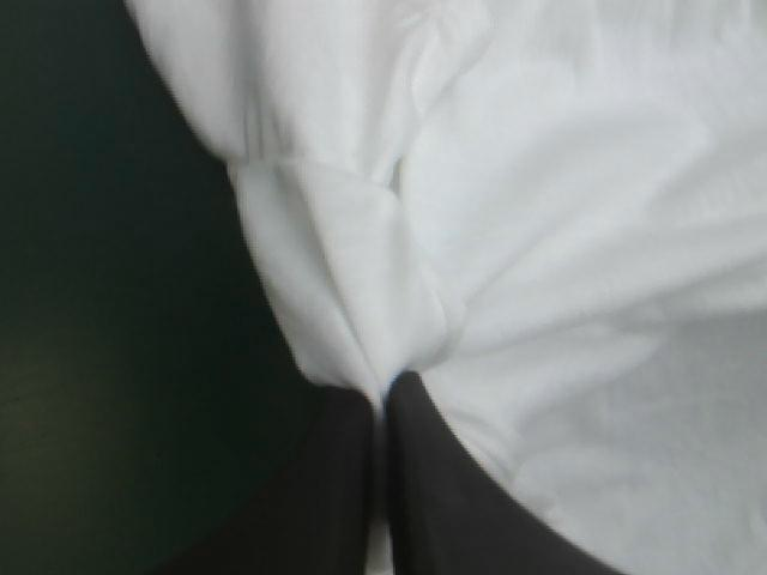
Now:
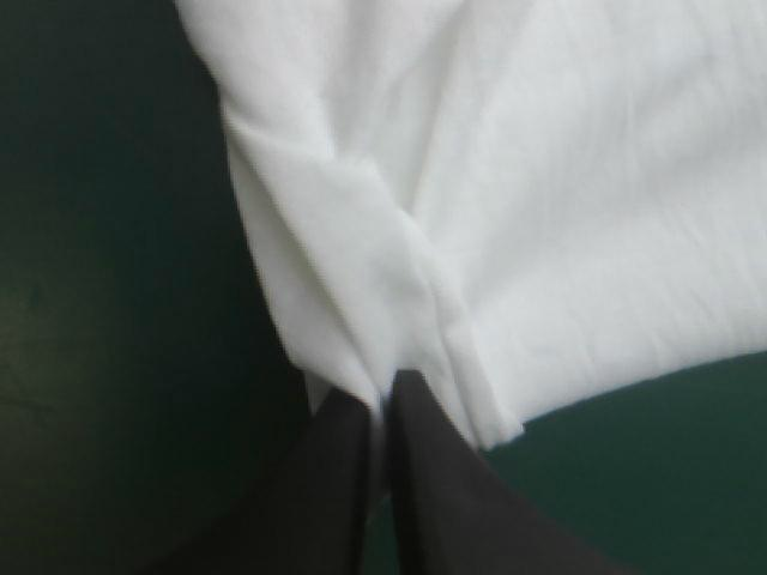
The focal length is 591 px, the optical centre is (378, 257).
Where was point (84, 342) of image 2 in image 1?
out of view
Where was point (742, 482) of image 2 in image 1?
out of view
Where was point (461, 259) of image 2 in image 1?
out of view
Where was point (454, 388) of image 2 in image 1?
out of view
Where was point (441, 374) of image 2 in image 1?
out of view
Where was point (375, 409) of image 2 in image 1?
on the gripper
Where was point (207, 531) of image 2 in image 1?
on the gripper
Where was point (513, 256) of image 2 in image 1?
out of view
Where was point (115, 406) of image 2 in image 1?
out of view
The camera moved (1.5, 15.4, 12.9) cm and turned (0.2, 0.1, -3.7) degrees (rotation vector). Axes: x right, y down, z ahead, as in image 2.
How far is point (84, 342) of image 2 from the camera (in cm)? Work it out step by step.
Same point in image 1: out of view, so can't triangulate
Estimated depth: about 13.7 cm
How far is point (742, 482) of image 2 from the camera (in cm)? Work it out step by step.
Same point in image 1: out of view, so can't triangulate
Estimated depth: about 16.0 cm
